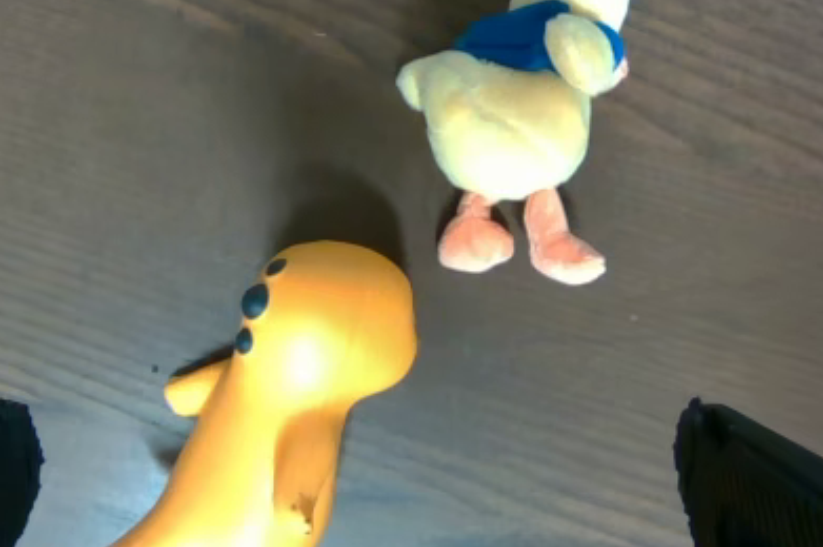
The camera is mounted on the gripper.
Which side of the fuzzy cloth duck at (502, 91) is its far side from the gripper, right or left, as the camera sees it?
Right
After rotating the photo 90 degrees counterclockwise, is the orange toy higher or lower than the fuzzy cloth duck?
Lower
